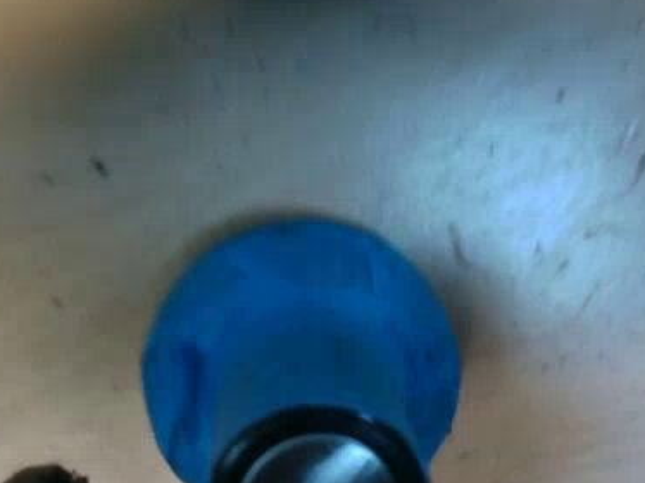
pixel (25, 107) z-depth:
16.4 centimeters
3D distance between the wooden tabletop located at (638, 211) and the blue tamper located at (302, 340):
7.0 centimeters
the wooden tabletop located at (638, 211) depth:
17.2 centimeters
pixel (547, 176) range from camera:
17.0 centimeters
